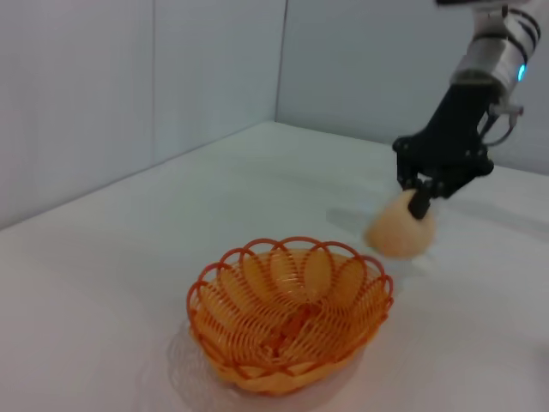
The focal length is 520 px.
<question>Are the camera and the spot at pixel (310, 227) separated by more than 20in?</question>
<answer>Yes</answer>
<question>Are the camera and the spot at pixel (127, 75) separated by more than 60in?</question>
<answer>No</answer>
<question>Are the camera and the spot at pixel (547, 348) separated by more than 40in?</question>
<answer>No</answer>
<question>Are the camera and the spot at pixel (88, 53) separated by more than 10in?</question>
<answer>Yes</answer>
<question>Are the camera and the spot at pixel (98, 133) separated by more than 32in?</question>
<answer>No</answer>
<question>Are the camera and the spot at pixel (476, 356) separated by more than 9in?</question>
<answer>Yes</answer>
